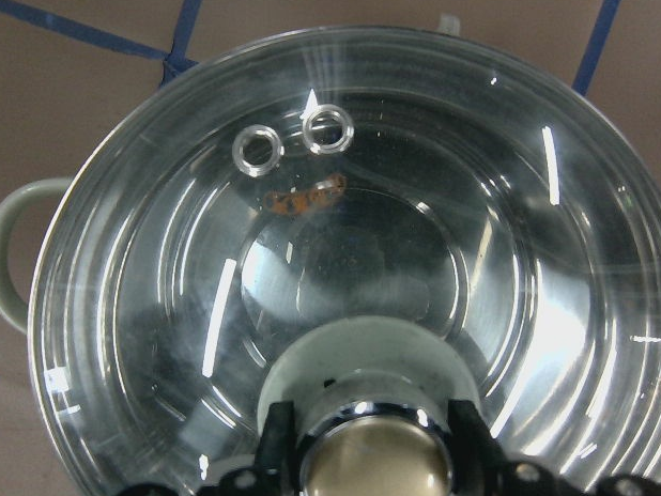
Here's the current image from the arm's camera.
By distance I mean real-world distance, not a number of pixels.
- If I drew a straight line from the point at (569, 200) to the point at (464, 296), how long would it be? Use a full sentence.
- Measured point to point, the point at (569, 200) and the point at (464, 296) are 9.6 centimetres apart.
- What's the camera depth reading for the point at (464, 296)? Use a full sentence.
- The photo places the point at (464, 296) at a depth of 27.6 centimetres.
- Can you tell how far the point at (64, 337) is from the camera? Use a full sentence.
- The point at (64, 337) appears at a camera distance of 18.5 centimetres.
